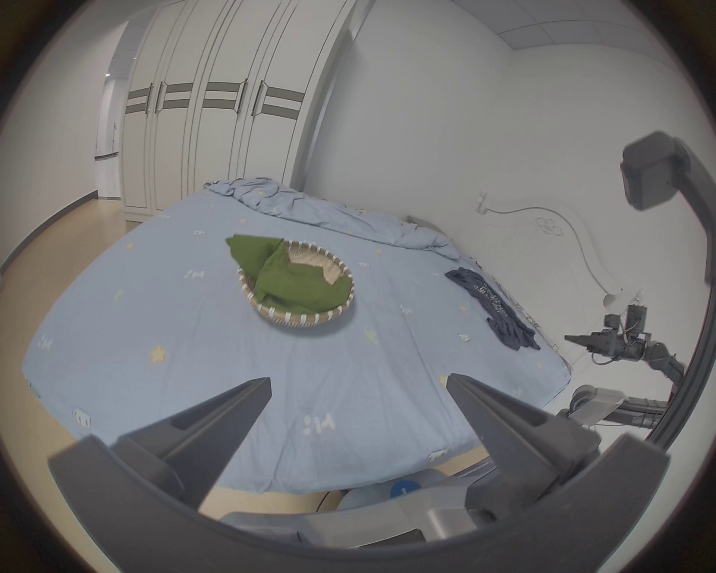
Q1. Give the 3D distance separating the spot at <187, 317> and the spot at <236, 181>.
A1. 95.4 cm

Q2. Give the 3D distance separating the spot at <459, 232> and the spot at <285, 125>.
A2. 169.8 cm

Q3. Give the 3D distance separating the spot at <321, 203> and the spot at <361, 262>.
A3. 50.4 cm

Q4. Can you tell how far the spot at <187, 317> is from the camera?
A4. 31.5 cm

Q5. Which one's further back, the spot at <459, 232> or the spot at <361, 262>?
A5. The spot at <459, 232>

